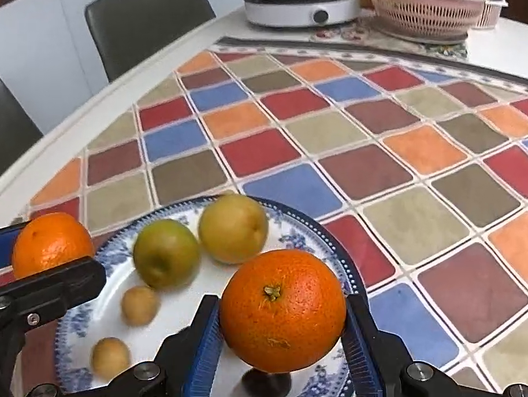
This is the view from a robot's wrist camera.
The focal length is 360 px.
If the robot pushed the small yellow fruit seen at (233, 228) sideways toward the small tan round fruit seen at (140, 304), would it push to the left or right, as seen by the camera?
left
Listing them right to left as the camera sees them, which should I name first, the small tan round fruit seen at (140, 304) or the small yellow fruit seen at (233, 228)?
the small yellow fruit
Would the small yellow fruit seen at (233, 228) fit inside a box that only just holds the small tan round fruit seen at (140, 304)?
no
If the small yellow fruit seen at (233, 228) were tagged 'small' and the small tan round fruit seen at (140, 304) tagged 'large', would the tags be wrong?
yes
